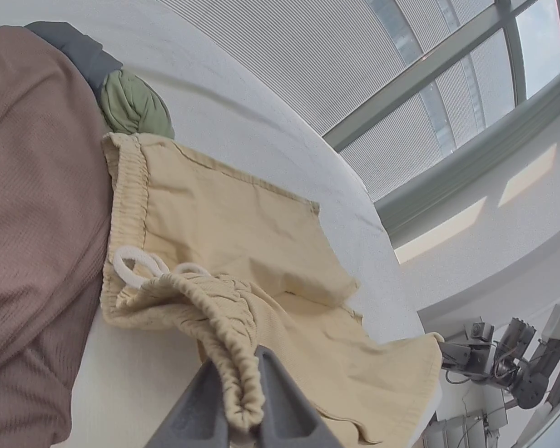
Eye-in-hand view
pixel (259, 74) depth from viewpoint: 1148 mm
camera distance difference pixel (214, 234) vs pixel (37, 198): 128 mm
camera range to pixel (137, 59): 328 mm
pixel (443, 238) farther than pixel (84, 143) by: 1720 mm
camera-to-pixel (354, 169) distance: 1687 mm
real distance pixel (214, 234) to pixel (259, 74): 1229 mm
